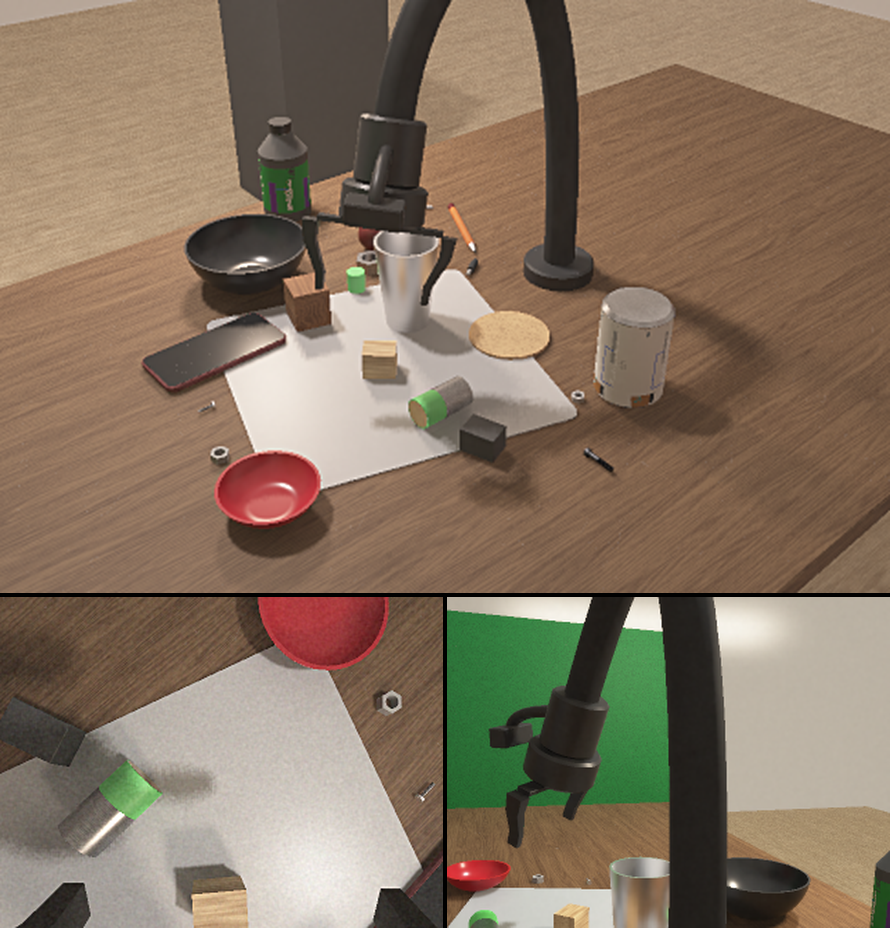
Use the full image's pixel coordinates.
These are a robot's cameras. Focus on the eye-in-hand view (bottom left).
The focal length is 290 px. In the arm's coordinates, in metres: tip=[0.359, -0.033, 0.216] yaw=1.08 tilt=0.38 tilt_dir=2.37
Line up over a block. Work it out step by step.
Block: at (220, 906)
Spot straight below the gripper: (216, 840)
Error right in the picture ≈ 0.002 m
Error up in the picture ≈ -0.039 m
Picture right, in the arm's axes = (cos(yaw), sin(yaw)) = (cos(1.08), sin(1.08)) = (0.471, 0.882)
Picture up, in the arm's axes = (-sin(yaw), cos(yaw)) = (-0.882, 0.471)
Move = error right × picture right + error up × picture up = 0.002 × (0.471, 0.882) + (-0.039) × (-0.882, 0.471) = (0.035, -0.017) m
New position = tip + move = (0.359, -0.033) + (0.035, -0.017) = (0.394, -0.050) m
Length of the move = √(0.035² + (-0.017)²) = 0.039 m
Lined up already (within 0.02 m)? 0.039 ≥ 0.02, so no
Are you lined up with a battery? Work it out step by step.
Battery: at (109, 809)
Spot straight below the gripper: (216, 840)
Error right in the picture ≈ -0.070 m
Error up in the picture ≈ 0.024 m
Picture right, in the arm's axes = (cos(yaw), sin(yaw)) = (cos(1.08), sin(1.08)) = (0.471, 0.882)
Picture up, in the arm's axes = (-sin(yaw), cos(yaw)) = (-0.882, 0.471)
Move = error right × picture right + error up × picture up = -0.070 × (0.471, 0.882) + 0.024 × (-0.882, 0.471) = (-0.054, -0.050) m
New position = tip + move = (0.359, -0.033) + (-0.054, -0.050) = (0.305, -0.083) m
Length of the move = √((-0.054)² + (-0.050)²) = 0.074 m
Lined up (within 0.02 m)? 0.074 ≥ 0.02, so no
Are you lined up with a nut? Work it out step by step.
Nut: at (394, 701)
Spot straight below the gripper: (216, 840)
Error right in the picture ≈ 0.142 m
Error up in the picture ≈ 0.113 m
Picture right, in the arm's axes = (cos(yaw), sin(yaw)) = (cos(1.08), sin(1.08)) = (0.471, 0.882)
Picture up, in the arm's axes = (-sin(yaw), cos(yaw)) = (-0.882, 0.471)
Move = error right × picture right + error up × picture up = 0.142 × (0.471, 0.882) + 0.113 × (-0.882, 0.471) = (-0.033, 0.178) m
New position = tip + move = (0.359, -0.033) + (-0.033, 0.178) = (0.326, 0.145) m
Length of the move = √((-0.033)² + 0.178²) = 0.181 m
Lined up (within 0.02 m)? 0.181 ≥ 0.02, so no
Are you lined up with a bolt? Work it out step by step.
Bolt: at (420, 797)
Spot straight below the gripper: (216, 840)
Error right in the picture ≈ 0.166 m
Error up in the picture ≈ 0.035 m
Picture right, in the arm's axes = (cos(yaw), sin(yaw)) = (cos(1.08), sin(1.08)) = (0.471, 0.882)
Picture up, in the arm's axes = (-sin(yaw), cos(yaw)) = (-0.882, 0.471)
Move = error right × picture right + error up × picture up = 0.166 × (0.471, 0.882) + 0.035 × (-0.882, 0.471) = (0.047, 0.163) m
New position = tip + move = (0.359, -0.033) + (0.047, 0.163) = (0.406, 0.130) m
Length of the move = √(0.047² + 0.163²) = 0.170 m
Lined up (within 0.02 m)? 0.170 ≥ 0.02, so no
